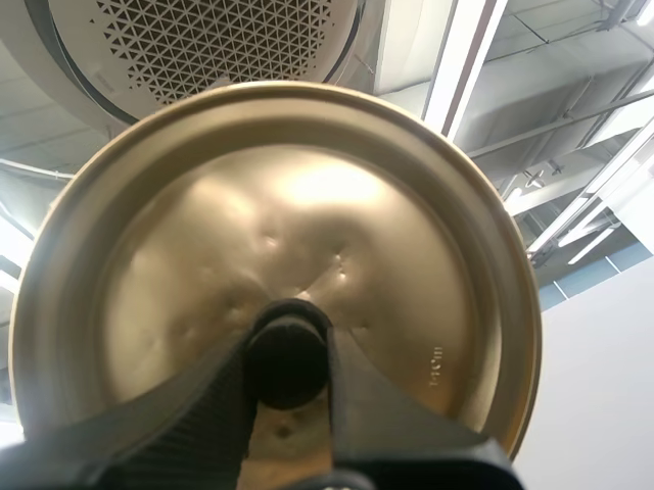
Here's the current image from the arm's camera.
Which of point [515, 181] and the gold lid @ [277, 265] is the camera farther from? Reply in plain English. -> Between point [515, 181] and the gold lid @ [277, 265], the more distant from the lens is point [515, 181].
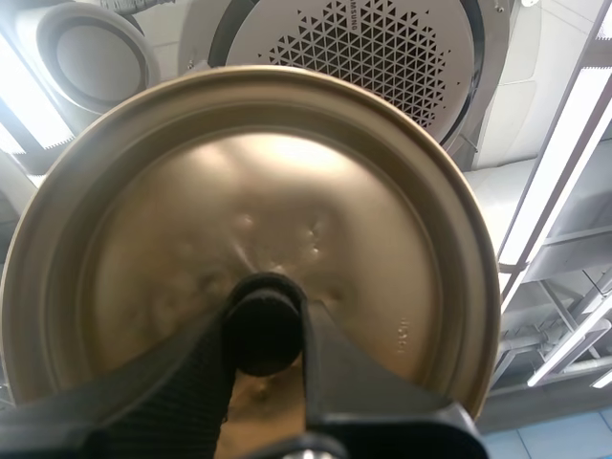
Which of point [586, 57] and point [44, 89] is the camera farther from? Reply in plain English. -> Between point [586, 57] and point [44, 89], the more distant from the lens is point [586, 57].
